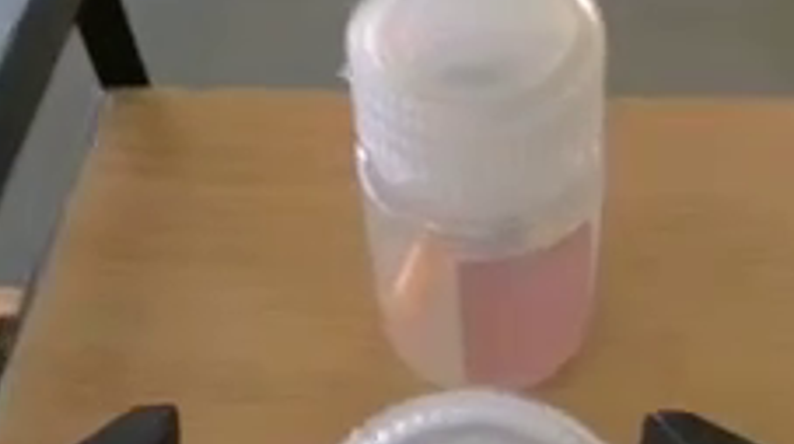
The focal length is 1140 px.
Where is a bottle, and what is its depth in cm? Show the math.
Position in the image: (473, 36)
Edges: (358, 167), (603, 167)
Apparent size = 603 - 358 = 245 px
Real size ~ 3.2 cm
Depth = focal length * real size / apparent size = 1140 * 3.2 / 245 = 14.9 cm
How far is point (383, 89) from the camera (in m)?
0.137
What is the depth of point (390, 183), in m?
0.147
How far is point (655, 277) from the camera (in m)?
0.187
